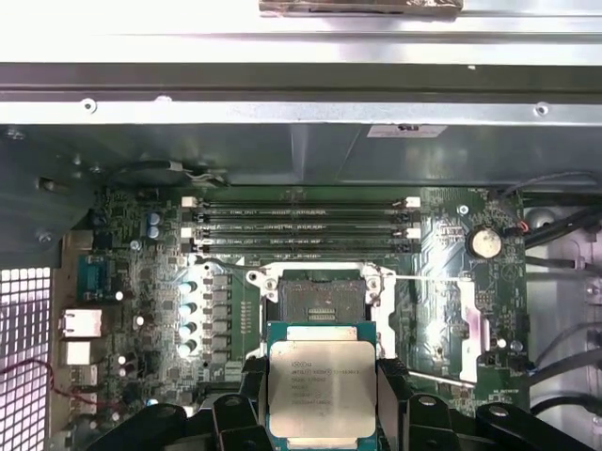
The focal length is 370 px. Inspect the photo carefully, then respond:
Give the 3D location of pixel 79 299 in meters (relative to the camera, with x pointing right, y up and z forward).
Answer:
(-0.148, -0.046, 0.247)

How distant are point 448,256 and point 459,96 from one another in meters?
0.168

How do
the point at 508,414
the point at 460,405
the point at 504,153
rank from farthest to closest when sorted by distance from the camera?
1. the point at 460,405
2. the point at 504,153
3. the point at 508,414

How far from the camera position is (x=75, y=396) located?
0.237 metres

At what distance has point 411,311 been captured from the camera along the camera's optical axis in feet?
0.847

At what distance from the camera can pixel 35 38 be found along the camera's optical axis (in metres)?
0.282

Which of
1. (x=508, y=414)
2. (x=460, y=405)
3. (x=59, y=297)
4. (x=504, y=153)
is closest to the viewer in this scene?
(x=508, y=414)

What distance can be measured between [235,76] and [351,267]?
0.172 metres

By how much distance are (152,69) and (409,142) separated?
0.111 meters

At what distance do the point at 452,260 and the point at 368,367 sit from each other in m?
0.144

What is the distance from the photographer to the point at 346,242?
0.851 ft

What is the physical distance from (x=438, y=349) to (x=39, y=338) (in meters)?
0.251

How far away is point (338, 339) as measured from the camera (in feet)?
0.492

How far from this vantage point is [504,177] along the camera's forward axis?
0.778 ft

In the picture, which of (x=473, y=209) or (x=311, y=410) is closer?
(x=311, y=410)

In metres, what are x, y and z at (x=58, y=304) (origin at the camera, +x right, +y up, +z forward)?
(-0.149, -0.046, 0.226)

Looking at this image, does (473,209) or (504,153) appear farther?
(473,209)

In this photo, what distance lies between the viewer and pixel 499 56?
0.281m

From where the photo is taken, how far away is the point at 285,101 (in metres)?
0.113

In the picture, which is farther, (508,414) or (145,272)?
(145,272)

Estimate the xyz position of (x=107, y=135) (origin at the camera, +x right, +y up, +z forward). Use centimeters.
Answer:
(-8.5, 4.1, 16.2)

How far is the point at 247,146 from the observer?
0.179 metres

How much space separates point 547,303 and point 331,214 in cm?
17.4
